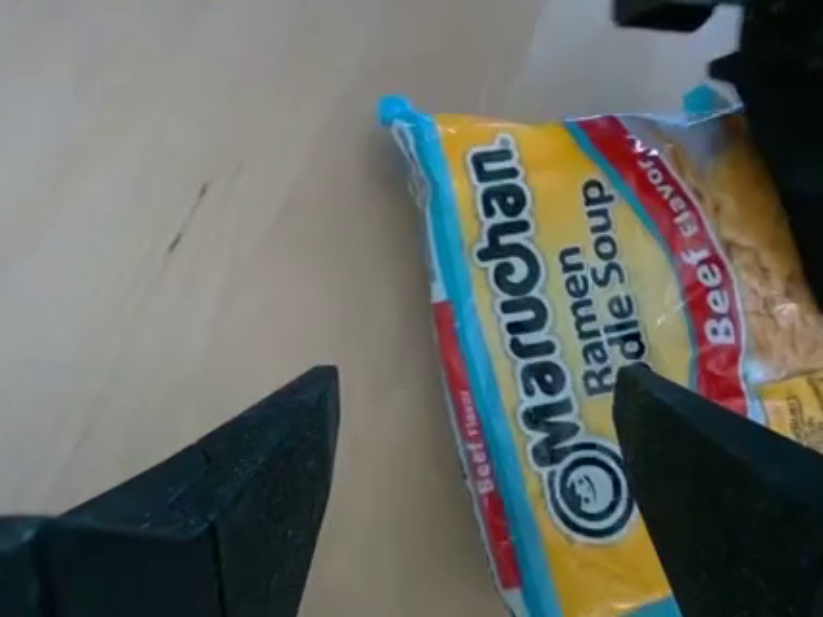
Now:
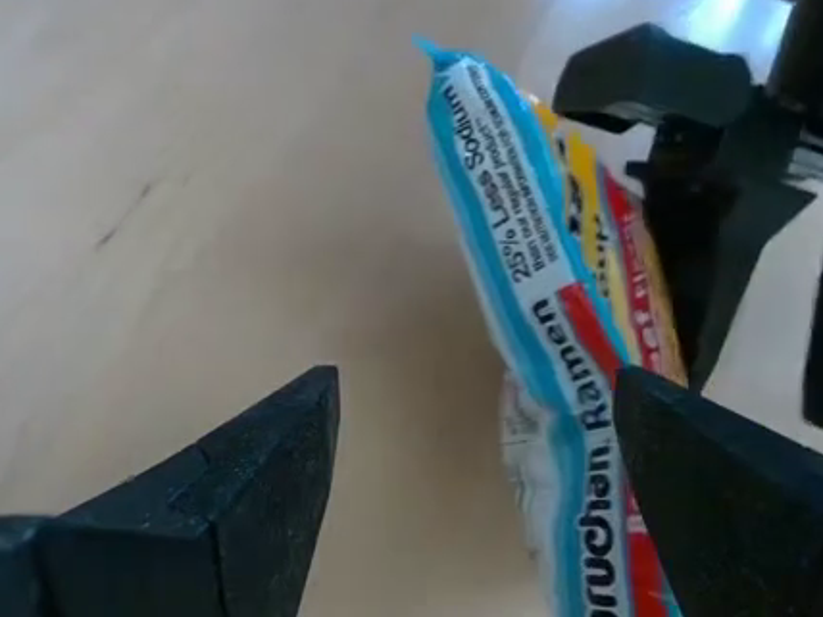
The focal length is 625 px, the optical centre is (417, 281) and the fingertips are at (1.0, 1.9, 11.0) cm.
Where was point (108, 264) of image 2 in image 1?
[178, 270]
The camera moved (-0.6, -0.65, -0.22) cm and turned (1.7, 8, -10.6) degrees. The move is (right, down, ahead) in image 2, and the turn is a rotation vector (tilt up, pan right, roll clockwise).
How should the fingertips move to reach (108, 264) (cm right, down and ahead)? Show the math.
In image 1: (178, 270)
Lens distortion: small
Corrected for the turn = (178, 270) rotated by (-1.7, -8, 10.6) degrees = (77, 233)
Disparity in x = 77 - 108 = -31 px
Pixels from centre = 77 - 417 = -340 px
Depth = (focal length * move right - pixels from centre * move ahead) / disparity = (625 * (-0.6) - (-340) * (-0.22)) / (-31) = (-375 - 74.8) / (-31) = -449.8 / (-31) = 14.5 cm
Right of the camera = (x - centre x) * depth / focal length = (108 - 417) * 14.5 / 625 = -7.2 cm
Down from the camera = (y - centre y) * depth / focal length = (264 - 281) * 14.5 / 625 = -0.4 cm
From the fingertips = (right, down, depth) - fingertips = (-7.2, -0.4, 14.5) - (1.0, 1.9, 11.0) = (-8.2, -2.3, 3.5) cm
Between the fingers? no
